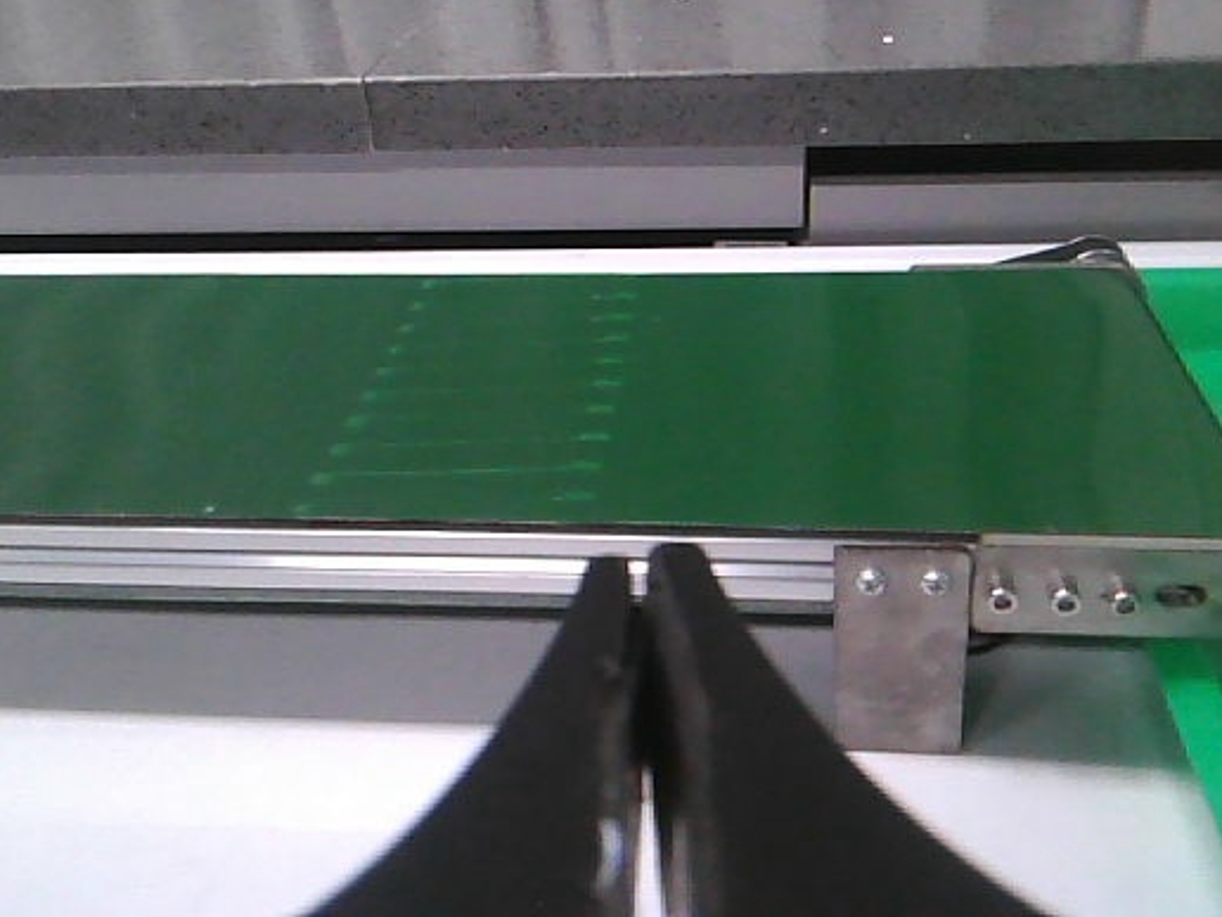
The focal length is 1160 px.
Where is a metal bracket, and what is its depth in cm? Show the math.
Location: (903, 595)
Edges: (837, 648), (967, 648)
Size in pixels = 967 − 837 = 130 px
Physical size ≈ 3.3 cm
Distance = focal length × physical size / size in pixels = 1160 × 3.3 / 130 = 29.4 cm
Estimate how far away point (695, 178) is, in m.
0.605
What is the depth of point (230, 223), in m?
0.646
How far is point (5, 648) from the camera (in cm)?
37.5
